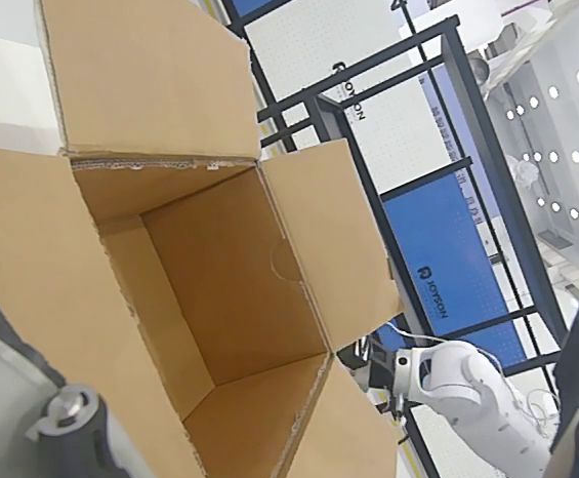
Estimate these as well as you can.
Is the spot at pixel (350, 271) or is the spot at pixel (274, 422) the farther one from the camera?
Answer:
spot at pixel (350, 271)
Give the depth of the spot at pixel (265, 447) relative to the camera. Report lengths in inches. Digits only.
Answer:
14.7
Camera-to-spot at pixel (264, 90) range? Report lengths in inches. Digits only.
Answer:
130.9
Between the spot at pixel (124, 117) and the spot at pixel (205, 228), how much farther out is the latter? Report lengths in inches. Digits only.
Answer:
10.7
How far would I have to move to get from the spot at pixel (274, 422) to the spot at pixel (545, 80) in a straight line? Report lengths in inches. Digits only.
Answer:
283.6
